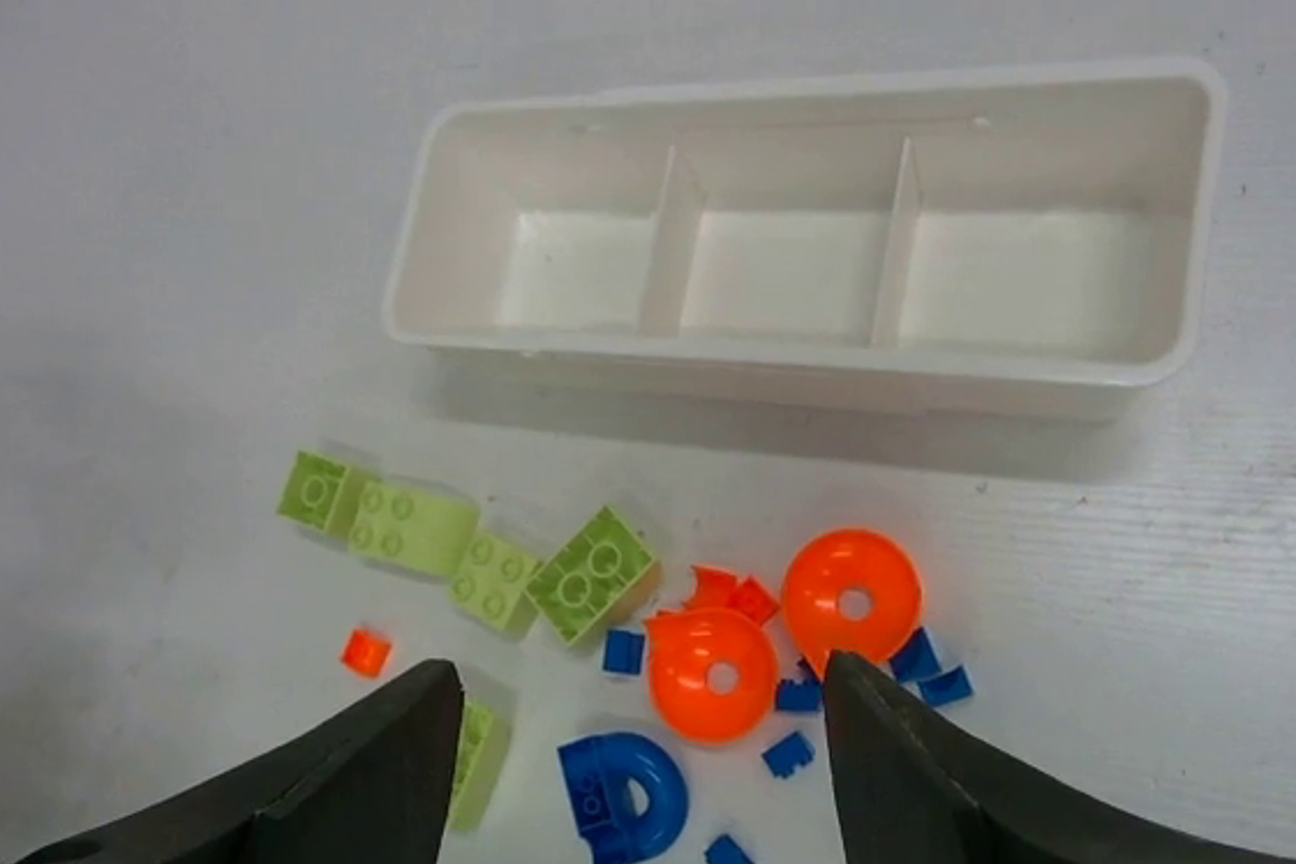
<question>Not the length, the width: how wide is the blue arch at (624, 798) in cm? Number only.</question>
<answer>4</answer>
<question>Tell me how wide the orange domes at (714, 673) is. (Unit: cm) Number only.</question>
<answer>5</answer>
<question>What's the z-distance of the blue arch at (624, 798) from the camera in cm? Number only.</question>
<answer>33</answer>
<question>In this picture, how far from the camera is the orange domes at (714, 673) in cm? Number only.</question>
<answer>32</answer>
